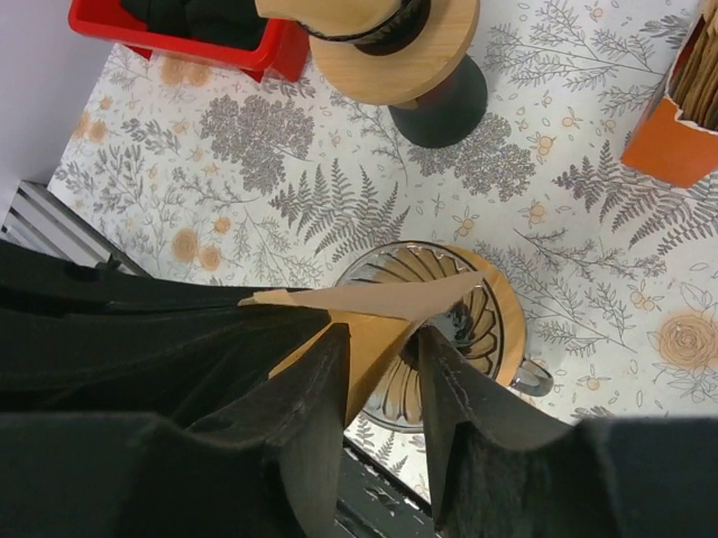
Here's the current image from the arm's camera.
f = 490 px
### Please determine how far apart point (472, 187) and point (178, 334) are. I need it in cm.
34.4 cm

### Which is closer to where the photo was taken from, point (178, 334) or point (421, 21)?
point (178, 334)

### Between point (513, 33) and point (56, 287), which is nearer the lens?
point (56, 287)

